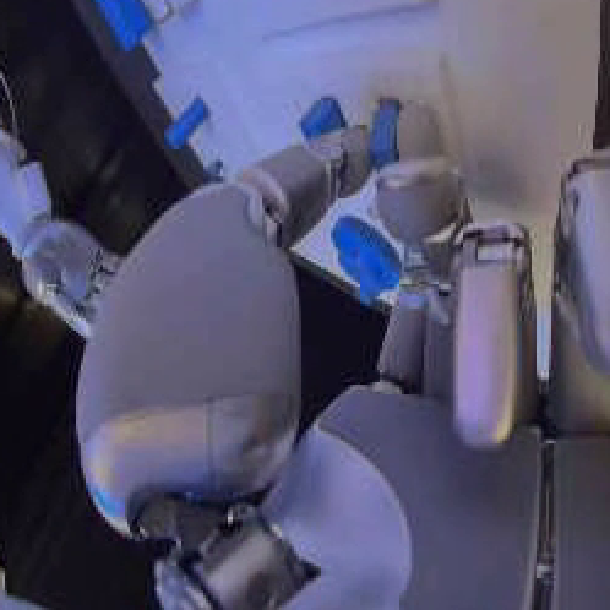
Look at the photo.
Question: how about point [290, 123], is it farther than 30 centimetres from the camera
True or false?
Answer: False.

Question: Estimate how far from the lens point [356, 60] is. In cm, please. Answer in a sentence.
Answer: Point [356, 60] appears at a camera distance of 11.5 centimetres.

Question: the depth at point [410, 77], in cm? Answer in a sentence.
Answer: From the viewpoint of this photo, point [410, 77] is 10.2 centimetres away.

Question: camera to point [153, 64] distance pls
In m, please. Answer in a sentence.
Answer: The distance between the lens and point [153, 64] is 0.324 metres.

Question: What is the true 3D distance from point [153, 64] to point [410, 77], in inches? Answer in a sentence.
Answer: A string stretched from point [153, 64] to point [410, 77] would measure 13.6 inches.

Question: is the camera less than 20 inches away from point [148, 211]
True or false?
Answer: False.

